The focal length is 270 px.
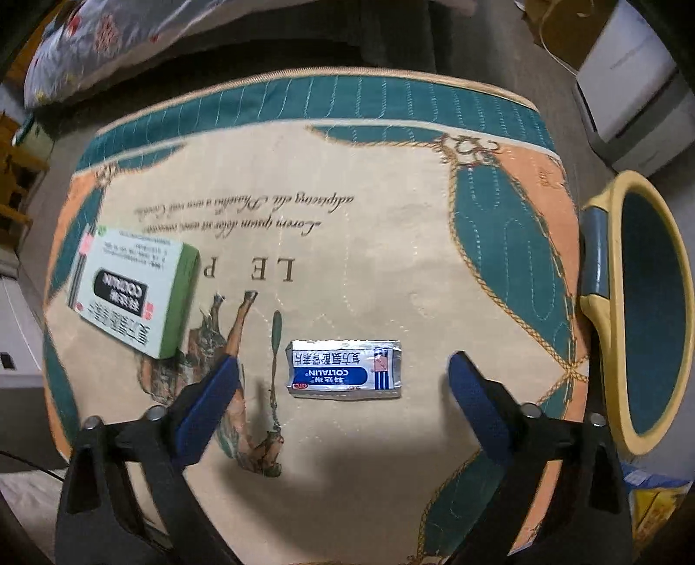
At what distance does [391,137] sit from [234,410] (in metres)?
0.193

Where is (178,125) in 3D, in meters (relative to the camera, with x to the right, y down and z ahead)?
(-0.140, -0.135, 0.165)

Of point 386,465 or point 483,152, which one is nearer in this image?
point 386,465

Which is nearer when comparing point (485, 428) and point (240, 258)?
point (485, 428)

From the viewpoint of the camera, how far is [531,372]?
123mm

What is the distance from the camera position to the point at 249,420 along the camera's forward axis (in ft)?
0.424

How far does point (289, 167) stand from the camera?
0.154 metres

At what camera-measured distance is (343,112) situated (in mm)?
160

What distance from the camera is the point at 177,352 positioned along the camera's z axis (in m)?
0.139

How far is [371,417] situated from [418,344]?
46 millimetres

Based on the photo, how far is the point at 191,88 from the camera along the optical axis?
18.55 inches

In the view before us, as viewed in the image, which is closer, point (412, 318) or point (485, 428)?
point (485, 428)

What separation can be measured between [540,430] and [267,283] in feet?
0.458

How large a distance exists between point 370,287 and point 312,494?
12.5cm

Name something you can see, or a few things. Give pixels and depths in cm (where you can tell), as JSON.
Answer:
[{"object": "yellow-rimmed teal bin", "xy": [643, 317]}, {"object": "patterned cloth-covered table", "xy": [356, 226], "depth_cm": 14.5}]

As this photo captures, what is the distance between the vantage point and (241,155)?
15.8 centimetres

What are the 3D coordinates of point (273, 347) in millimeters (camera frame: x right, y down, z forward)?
(-37, 33, 137)

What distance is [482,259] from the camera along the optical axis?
13.7 centimetres
